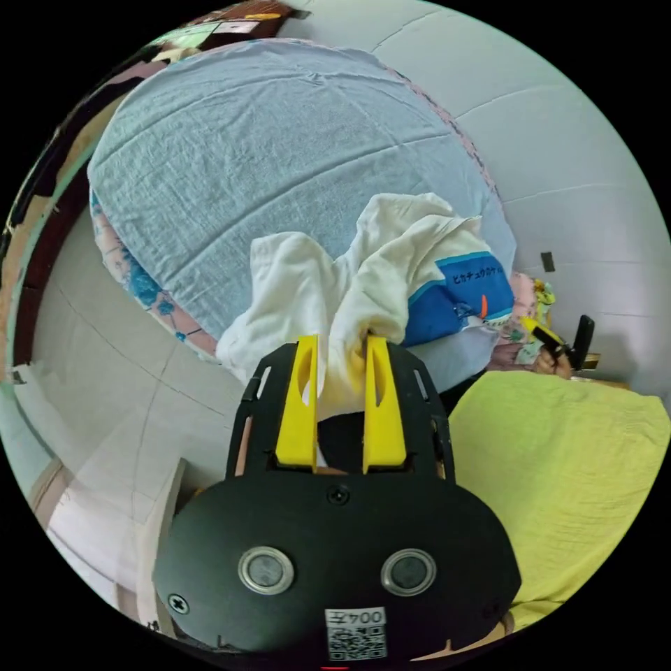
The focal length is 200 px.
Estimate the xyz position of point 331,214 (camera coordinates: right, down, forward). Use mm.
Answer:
(-11, -198, 269)

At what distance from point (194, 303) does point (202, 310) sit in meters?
0.013

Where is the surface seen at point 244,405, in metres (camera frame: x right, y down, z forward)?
(-0.040, 0.027, 0.075)

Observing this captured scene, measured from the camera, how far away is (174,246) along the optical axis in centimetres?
17.7

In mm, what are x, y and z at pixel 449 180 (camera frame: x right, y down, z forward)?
(342, -496, 427)

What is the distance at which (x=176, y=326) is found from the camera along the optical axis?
197mm

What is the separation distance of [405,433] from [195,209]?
318mm

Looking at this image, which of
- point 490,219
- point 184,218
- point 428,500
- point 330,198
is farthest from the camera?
point 490,219

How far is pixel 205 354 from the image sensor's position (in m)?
0.222

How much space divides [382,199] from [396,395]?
0.325m

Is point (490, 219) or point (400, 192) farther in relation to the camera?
point (490, 219)

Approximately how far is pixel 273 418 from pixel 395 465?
0.050 meters

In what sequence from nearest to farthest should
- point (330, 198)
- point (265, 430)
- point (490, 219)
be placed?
point (265, 430) < point (330, 198) < point (490, 219)

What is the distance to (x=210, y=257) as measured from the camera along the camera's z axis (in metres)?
0.202

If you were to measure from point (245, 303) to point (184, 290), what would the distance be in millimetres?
81

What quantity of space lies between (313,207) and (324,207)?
1.9cm

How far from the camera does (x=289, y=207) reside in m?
0.239

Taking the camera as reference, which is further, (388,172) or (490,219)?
(490,219)

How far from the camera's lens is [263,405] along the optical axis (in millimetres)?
77

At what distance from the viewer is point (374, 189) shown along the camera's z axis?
0.301 meters

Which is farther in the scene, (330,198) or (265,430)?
(330,198)

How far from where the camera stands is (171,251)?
176 millimetres

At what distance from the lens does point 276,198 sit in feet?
0.752
